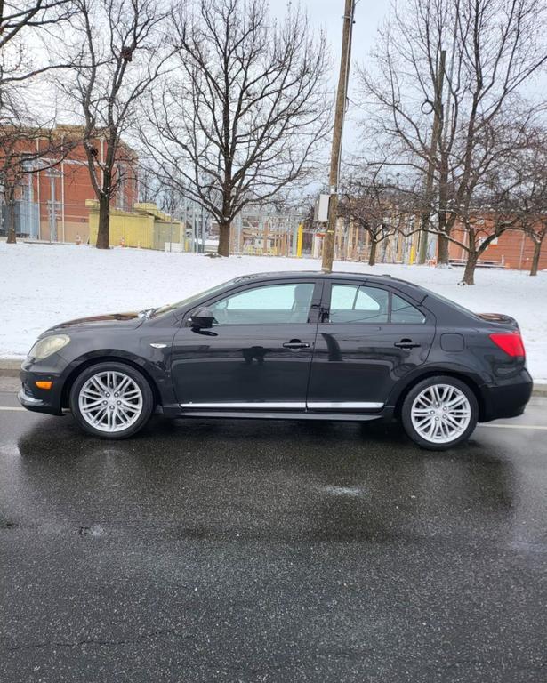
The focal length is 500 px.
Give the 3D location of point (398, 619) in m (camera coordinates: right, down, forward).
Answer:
(0.59, 1.31, 2.37)

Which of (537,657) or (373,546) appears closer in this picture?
(537,657)

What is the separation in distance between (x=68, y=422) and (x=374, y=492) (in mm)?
3121

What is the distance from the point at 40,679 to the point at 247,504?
1.70 m

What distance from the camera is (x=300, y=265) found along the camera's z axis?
2506cm

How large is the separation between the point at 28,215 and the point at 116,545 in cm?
4586

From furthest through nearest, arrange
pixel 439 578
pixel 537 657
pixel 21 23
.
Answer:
pixel 21 23
pixel 439 578
pixel 537 657

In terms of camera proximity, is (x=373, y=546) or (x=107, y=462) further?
(x=107, y=462)

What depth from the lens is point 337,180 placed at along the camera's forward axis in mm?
10305

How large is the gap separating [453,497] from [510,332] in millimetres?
1779

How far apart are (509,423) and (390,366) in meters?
1.99

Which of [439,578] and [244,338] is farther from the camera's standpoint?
[244,338]

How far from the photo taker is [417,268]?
27.3 metres

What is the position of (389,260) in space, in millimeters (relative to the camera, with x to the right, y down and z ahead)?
(12692, -8933, 54969)

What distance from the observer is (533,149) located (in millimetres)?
13695

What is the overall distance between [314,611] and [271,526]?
0.82 meters

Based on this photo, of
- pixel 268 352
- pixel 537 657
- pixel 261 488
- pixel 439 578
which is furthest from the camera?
pixel 268 352

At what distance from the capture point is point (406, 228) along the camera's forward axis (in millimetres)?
25766

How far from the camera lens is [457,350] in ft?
14.8

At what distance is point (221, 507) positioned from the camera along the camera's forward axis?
3436 mm

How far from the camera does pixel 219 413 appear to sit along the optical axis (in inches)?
179

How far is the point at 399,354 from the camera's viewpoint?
4.50 metres

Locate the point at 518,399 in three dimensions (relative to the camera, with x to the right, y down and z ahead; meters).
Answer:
(2.23, 0.53, 4.57)
